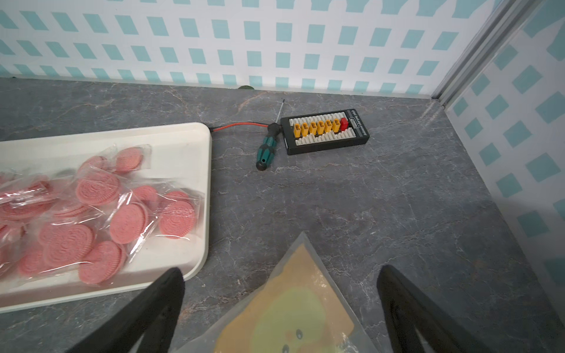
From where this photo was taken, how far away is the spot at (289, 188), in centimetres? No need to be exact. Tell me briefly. The camera sees the spot at (289, 188) at a depth of 31 centimetres.
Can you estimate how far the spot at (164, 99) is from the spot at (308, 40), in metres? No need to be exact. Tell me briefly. The straight-line distance between the spot at (308, 40) and the spot at (164, 99) is 0.31 metres.
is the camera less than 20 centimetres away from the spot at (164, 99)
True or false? False
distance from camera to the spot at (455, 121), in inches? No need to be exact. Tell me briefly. The spot at (455, 121) sits 17 inches from the camera.
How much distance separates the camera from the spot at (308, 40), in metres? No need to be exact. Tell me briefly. The estimated depth of the spot at (308, 40) from the camera is 0.40 metres.
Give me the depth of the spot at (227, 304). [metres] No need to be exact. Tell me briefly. Relative to the camera, the spot at (227, 304) sits at a depth of 0.23 metres.
